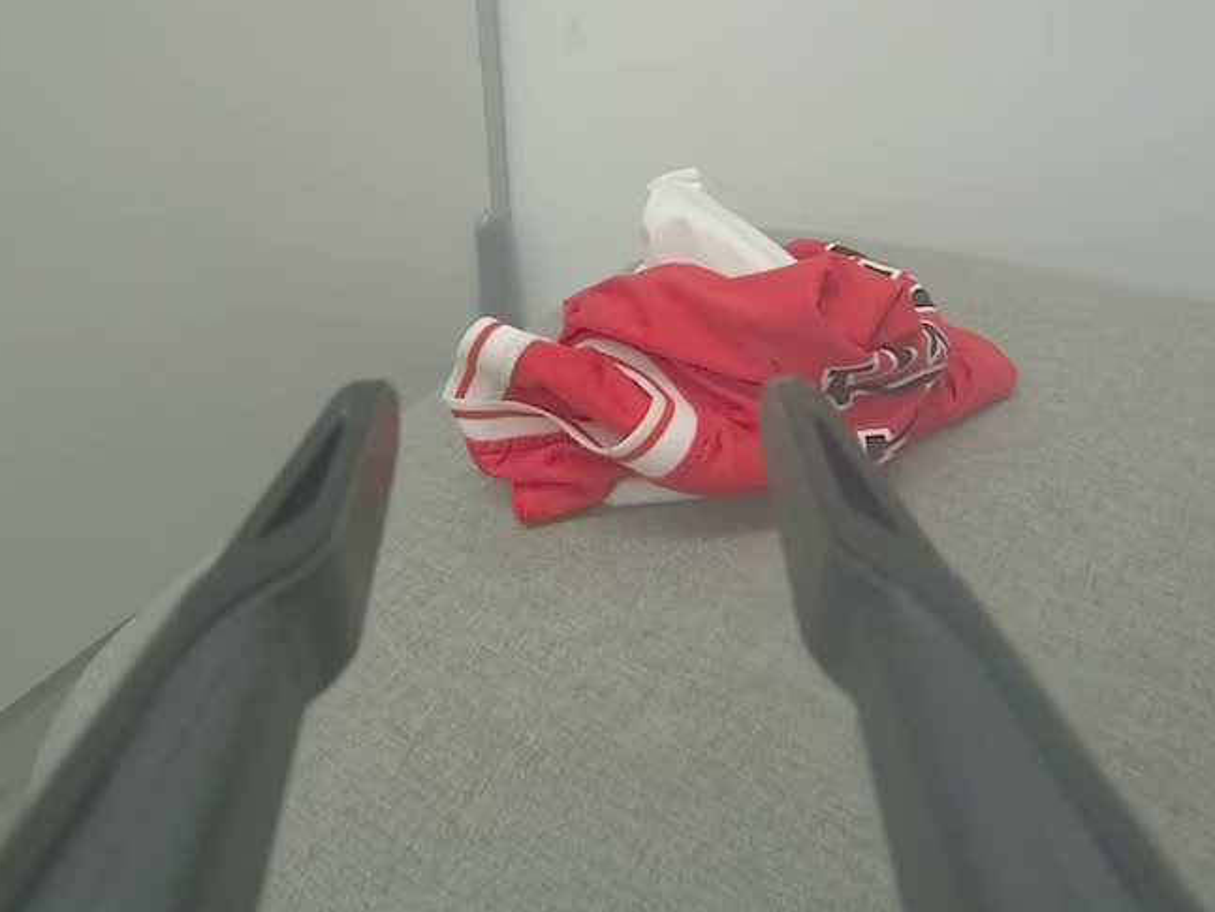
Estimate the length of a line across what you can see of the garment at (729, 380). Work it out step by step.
Physical size ≈ 8.4 cm
Edge pixels: (710, 267), (749, 493)
Size in pixels = √((749 − 710)² + (493 − 267)²) = 229 px
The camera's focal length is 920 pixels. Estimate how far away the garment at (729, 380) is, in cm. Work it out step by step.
Distance from the camera = focal length × physical size ÷ size in pixels = 920 × 8.4 ÷ 229 = 33.7 cm
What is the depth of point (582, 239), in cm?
98.5
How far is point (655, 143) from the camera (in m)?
0.882
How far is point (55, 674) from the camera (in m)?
0.691
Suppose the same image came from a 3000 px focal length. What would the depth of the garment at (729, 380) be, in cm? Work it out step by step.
Distance from the camera = focal length × physical size ÷ size in pixels = 3000 × 8.4 ÷ 229 = 110.0 cm
